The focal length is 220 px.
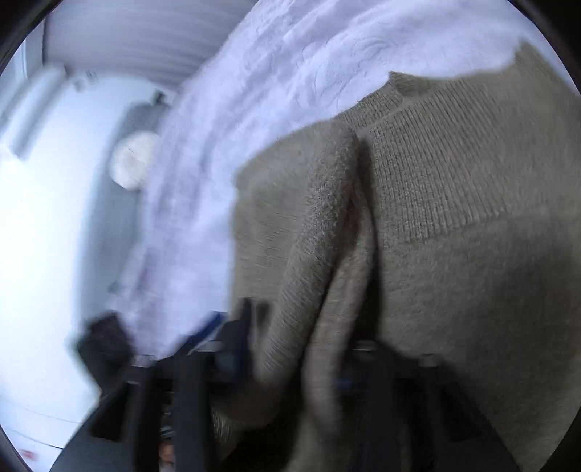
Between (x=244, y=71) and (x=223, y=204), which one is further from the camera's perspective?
(x=244, y=71)

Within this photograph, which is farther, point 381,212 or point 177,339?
point 177,339

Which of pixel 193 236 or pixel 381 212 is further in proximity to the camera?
pixel 193 236

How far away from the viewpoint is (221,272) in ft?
1.00

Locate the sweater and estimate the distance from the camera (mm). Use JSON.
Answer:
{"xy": [320, 254], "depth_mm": 94}

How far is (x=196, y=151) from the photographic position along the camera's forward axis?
21.95 inches

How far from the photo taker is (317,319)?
3.66 inches

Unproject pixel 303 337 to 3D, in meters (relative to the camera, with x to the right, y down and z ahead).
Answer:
(0.008, 0.039, 0.091)

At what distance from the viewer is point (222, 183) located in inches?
12.39

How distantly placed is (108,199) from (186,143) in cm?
68.3

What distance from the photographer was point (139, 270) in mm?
697

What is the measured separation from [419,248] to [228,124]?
33.8 centimetres

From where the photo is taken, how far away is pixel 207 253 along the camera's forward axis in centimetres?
33.9

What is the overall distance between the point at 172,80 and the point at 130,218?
1418 mm

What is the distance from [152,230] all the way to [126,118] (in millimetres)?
1088

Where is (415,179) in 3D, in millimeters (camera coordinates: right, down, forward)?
(68, -36, 99)

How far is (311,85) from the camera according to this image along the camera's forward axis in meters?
0.18

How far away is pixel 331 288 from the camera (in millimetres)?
95
